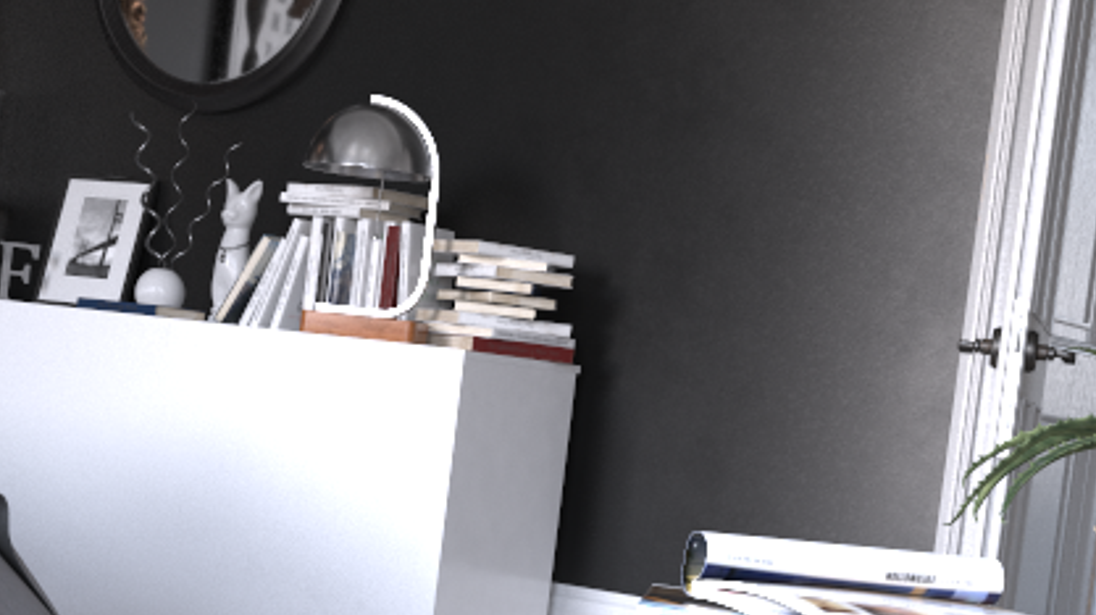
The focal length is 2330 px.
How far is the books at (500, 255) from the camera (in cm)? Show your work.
Endpoints: (438, 245), (574, 263)
Actual size ~ 34.0 cm
Apparent size = sqrt((574 - 438)**2 + (263 - 245)**2) = 137 px
Depth = focal length * actual size / apparent size = 2330 * 34.0 / 137 = 578.2 cm
